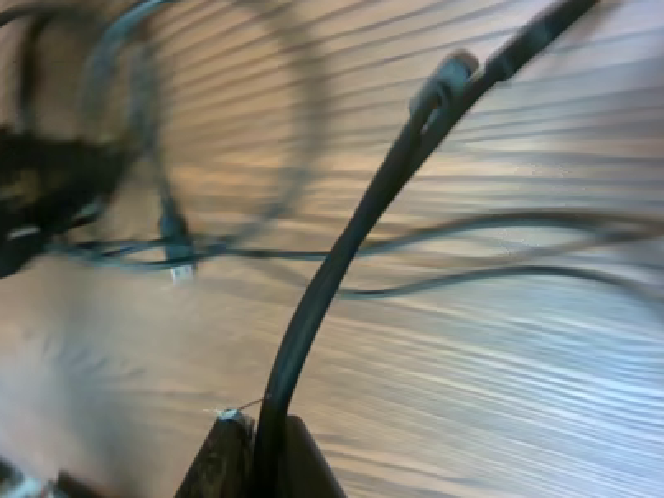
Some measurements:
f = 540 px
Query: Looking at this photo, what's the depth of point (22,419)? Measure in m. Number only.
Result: 0.603
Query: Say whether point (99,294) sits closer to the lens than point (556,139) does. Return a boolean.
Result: False
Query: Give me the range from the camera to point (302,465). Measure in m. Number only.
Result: 0.072
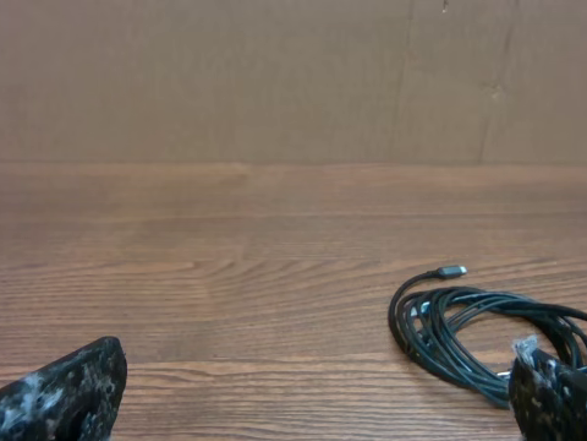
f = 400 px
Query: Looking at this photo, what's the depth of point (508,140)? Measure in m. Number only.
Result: 0.602
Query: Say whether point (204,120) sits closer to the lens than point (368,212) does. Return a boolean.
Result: False
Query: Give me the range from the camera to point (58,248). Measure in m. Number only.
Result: 0.427
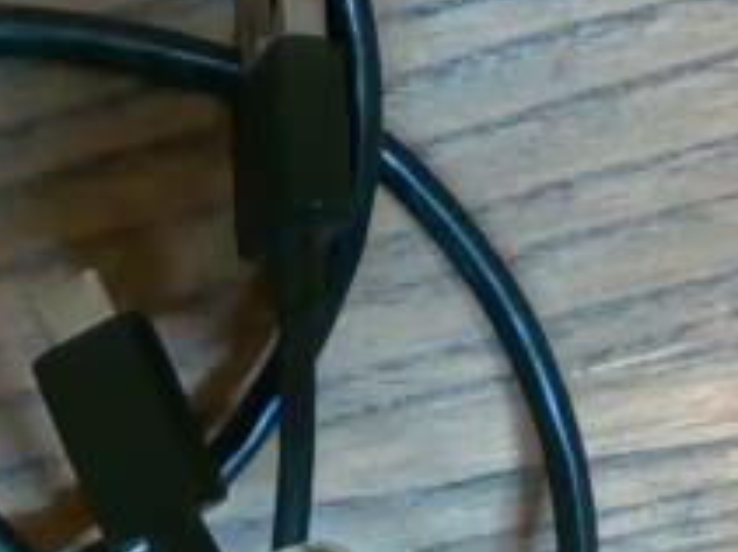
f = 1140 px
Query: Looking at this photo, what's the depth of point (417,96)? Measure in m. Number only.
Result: 0.127
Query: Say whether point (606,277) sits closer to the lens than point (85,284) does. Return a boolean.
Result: False
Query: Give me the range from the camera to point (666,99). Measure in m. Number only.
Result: 0.131
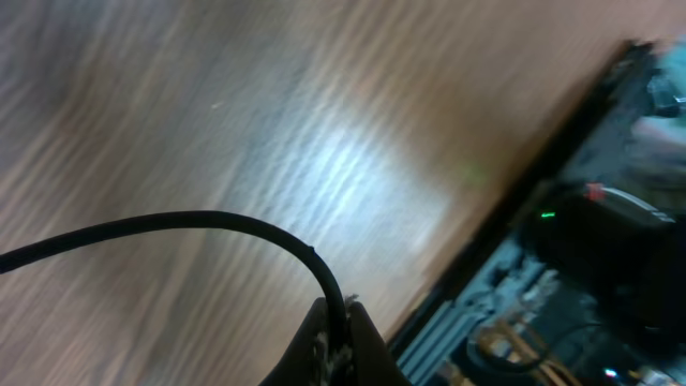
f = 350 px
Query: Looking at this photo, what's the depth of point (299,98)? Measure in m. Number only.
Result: 0.179
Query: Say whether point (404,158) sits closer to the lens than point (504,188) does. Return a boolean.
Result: True
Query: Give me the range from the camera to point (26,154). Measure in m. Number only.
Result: 0.139
